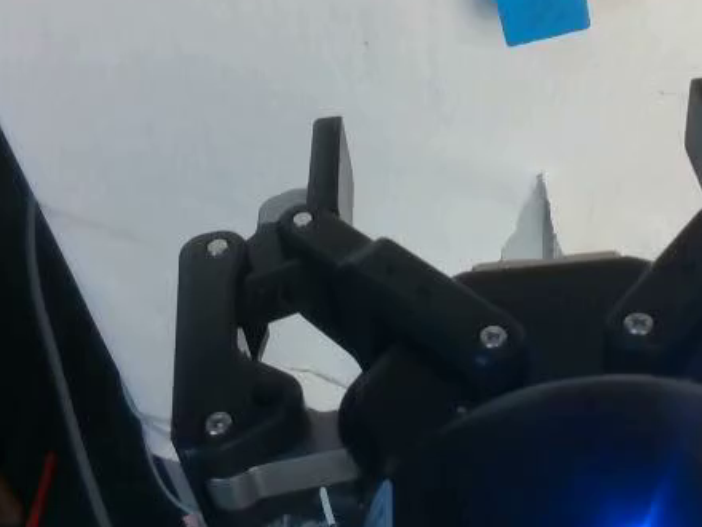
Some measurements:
Tell me how far it is between the spot at (42, 447) and the spot at (15, 387). Measure in millimetres. A rough figure will do.
163 millimeters.
depth of the spot at (524, 225)
Measure in millimetres. A rough figure will do.
726 millimeters.
What distance is the spot at (15, 387) from the camera at? Measure in millimetres. A rough figure will do.
1361 millimeters.
depth of the spot at (244, 40)
Measure in millimetres. A rough figure will do.
622 millimeters.
Straight-line distance, the spot at (425, 216) to the spot at (122, 233)? Measure in millimetres. A rough figure will do.
234 millimeters.
